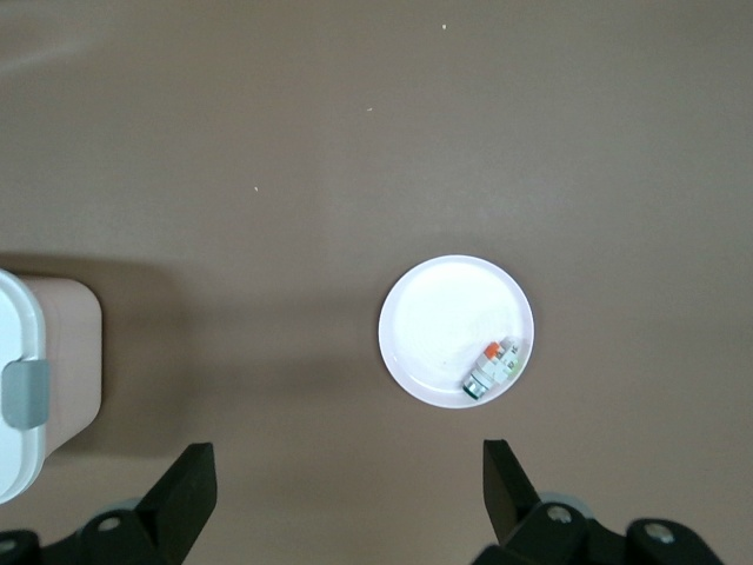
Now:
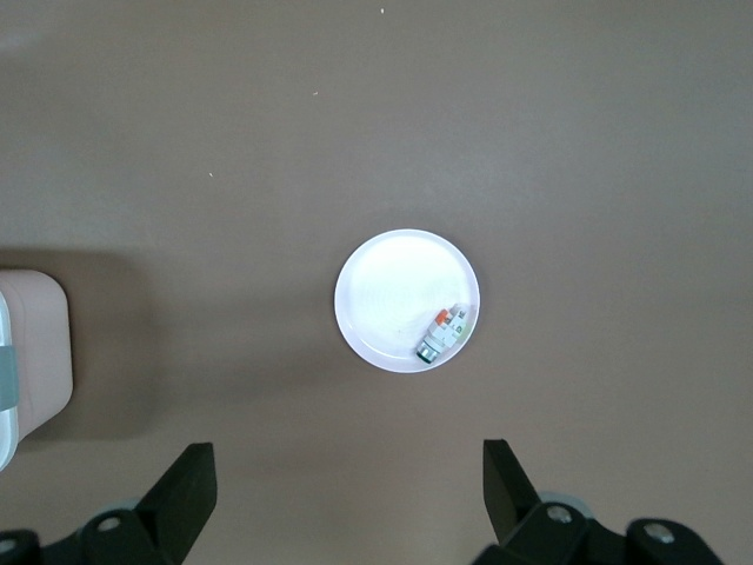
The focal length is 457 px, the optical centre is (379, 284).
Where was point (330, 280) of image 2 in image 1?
[374, 305]
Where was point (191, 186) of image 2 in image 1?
[235, 200]
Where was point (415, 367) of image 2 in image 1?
[461, 403]
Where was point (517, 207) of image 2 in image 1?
[577, 237]
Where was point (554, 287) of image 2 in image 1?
[614, 324]
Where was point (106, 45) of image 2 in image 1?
[159, 53]
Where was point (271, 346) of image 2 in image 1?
[308, 371]
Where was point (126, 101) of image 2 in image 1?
[175, 111]
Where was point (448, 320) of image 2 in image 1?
[500, 355]
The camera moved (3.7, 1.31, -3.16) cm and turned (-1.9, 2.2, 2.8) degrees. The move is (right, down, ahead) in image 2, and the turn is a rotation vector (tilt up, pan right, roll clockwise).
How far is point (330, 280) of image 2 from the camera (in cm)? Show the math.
Same point in image 1: (374, 305)
Lens distortion: small
With the camera's turn undone = (374, 305) rotated by (1.9, -2.2, -2.8) degrees = (357, 290)
Disparity in x = 357 - 330 = 27 px
Pixels from centre = 357 - 379 = -22 px
Depth = (focal length * move right - pixels from centre * move ahead) / disparity = (457 * 3.7 - (-22) * (-3.16)) / 27 = (1690.9 - 69.52) / 27 = 1621.38 / 27 = 60.1 cm
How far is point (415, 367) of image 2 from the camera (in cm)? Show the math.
Same point in image 1: (461, 403)
Lens distortion: small
With the camera's turn undone = (461, 403) rotated by (1.9, -2.2, -2.8) degrees = (448, 383)
Disparity in x = 448 - 415 = 33 px
Pixels from centre = 448 - 379 = 69 px
Depth = (focal length * move right - pixels from centre * move ahead) / disparity = (457 * 3.7 - 69 * (-3.16)) / 33 = (1690.9 - (-218.04)) / 33 = 1908.94 / 33 = 57.8 cm
